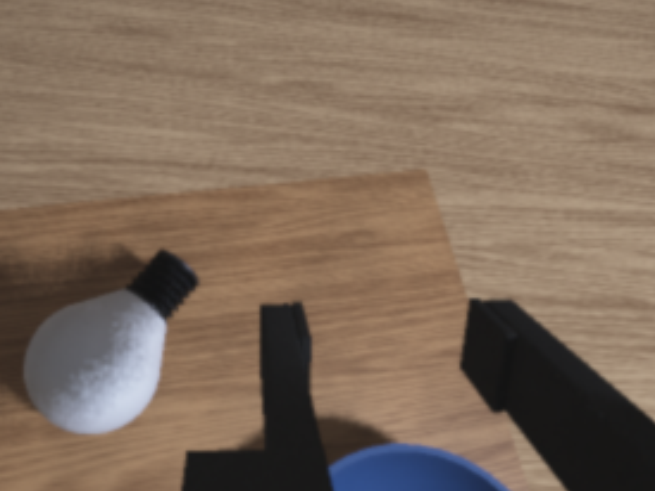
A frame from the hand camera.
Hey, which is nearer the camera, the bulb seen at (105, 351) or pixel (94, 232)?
bulb seen at (105, 351)
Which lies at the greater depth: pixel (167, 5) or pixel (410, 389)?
pixel (167, 5)
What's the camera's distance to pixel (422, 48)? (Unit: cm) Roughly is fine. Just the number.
38
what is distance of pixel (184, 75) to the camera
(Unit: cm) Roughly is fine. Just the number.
33
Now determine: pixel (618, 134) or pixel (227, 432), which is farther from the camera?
pixel (618, 134)
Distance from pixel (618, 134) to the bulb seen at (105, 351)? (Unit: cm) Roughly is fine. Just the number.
35
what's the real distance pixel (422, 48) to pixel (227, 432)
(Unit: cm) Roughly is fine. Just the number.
28
